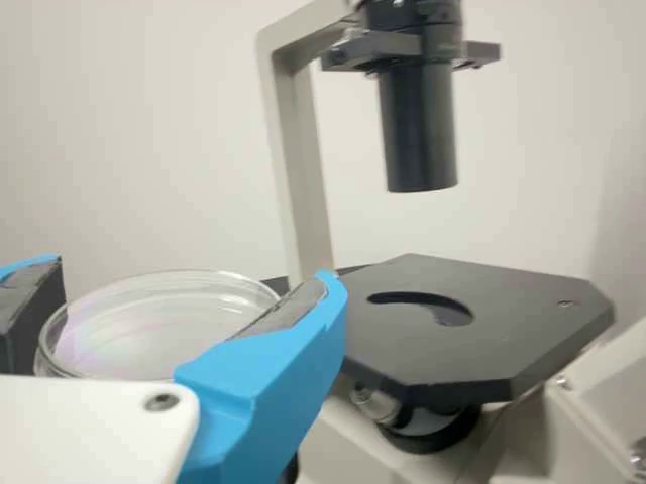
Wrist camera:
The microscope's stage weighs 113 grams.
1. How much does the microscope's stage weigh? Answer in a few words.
113 grams
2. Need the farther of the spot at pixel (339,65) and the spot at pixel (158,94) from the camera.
spot at pixel (158,94)
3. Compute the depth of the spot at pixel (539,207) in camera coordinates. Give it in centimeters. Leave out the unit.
43.8
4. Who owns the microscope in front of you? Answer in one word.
Unknown
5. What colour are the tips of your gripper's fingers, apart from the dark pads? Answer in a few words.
Bright blue
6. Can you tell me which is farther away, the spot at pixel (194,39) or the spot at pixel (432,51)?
spot at pixel (194,39)
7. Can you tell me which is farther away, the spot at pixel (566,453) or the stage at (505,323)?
stage at (505,323)
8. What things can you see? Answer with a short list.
Microscope, clear round dish, gripper fingers, wall
